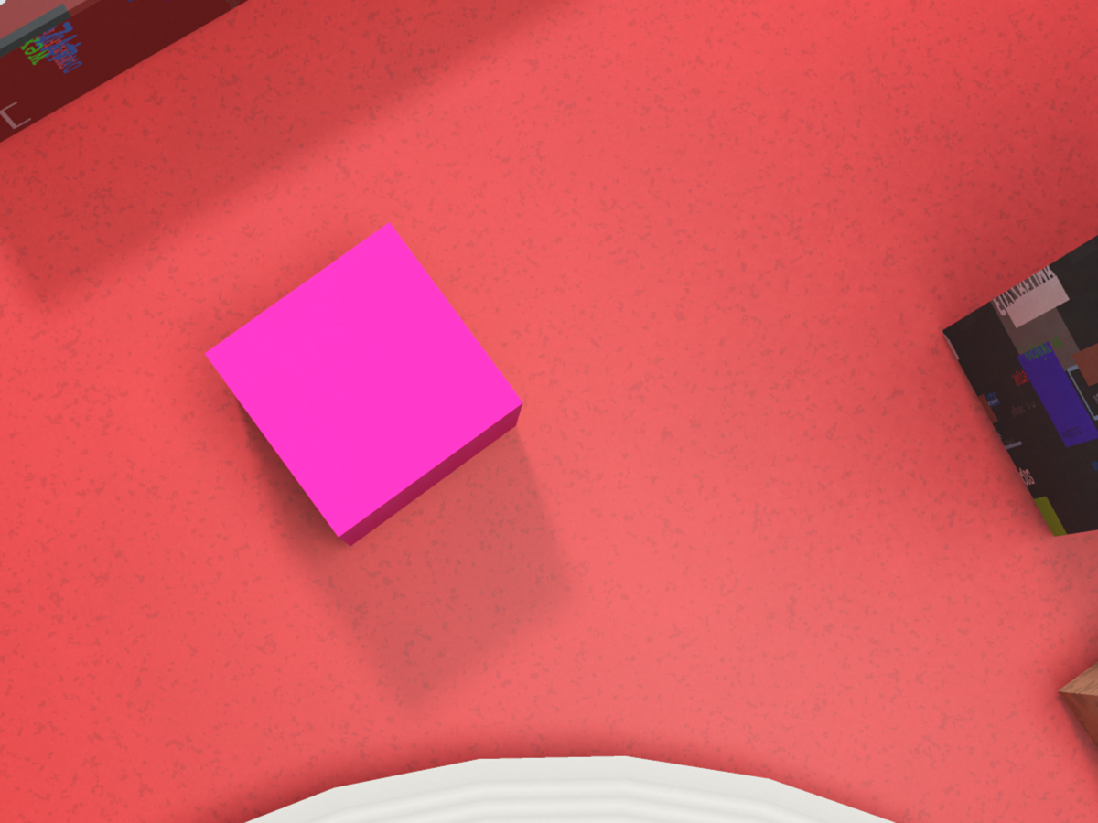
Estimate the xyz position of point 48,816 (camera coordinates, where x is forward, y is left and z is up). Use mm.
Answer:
(316, 79, -64)

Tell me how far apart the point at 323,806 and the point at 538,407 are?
7.3 cm

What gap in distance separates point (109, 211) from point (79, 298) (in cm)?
1.5

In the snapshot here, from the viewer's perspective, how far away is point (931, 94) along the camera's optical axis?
336 millimetres

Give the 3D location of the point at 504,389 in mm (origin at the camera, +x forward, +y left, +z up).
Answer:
(293, 7, 3)

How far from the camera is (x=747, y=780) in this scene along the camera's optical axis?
0.997 feet

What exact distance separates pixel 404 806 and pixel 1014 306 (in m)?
0.118

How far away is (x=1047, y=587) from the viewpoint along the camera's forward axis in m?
0.327

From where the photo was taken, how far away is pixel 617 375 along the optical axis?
328mm

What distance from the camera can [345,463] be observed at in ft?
0.954

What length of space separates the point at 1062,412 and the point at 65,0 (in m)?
0.159

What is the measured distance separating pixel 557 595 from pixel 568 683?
0.014 meters

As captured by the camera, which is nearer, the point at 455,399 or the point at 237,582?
the point at 455,399

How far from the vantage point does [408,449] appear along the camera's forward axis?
0.292 m

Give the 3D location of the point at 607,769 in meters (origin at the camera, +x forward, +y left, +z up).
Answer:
(0.303, -0.009, -0.055)

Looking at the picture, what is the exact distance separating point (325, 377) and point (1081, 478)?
4.51 inches

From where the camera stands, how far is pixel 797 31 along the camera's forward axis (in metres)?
0.336

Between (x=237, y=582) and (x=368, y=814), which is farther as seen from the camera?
(x=237, y=582)

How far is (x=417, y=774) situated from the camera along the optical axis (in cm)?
30.2

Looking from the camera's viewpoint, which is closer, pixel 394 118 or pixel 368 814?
pixel 368 814

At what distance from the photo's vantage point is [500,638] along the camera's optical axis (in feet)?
1.057
